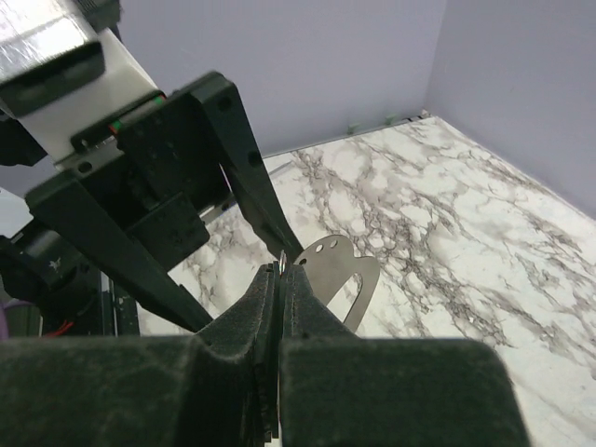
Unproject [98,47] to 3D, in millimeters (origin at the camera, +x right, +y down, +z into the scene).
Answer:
(-77, -67, 137)

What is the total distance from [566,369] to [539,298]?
0.098 m

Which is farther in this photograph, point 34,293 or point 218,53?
point 218,53

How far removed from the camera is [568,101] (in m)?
0.589

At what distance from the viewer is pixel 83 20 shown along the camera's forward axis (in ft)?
0.413

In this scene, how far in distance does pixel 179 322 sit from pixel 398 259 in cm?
41.3

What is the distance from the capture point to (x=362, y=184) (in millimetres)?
670

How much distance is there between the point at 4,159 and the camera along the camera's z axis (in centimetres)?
24.7

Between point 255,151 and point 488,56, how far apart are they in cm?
69.8

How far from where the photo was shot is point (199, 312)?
0.181m

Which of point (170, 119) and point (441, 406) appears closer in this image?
point (441, 406)

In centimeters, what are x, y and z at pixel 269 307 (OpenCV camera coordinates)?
(-0.8, 2.1, 9.6)

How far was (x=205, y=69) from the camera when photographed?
645mm

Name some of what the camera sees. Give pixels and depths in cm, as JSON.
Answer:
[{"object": "plate", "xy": [340, 274], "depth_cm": 17.1}]

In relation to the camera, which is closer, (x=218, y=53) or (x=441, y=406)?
(x=441, y=406)

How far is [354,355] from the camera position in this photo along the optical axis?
3.2cm

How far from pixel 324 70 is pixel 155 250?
2.084 feet

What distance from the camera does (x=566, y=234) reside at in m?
0.572
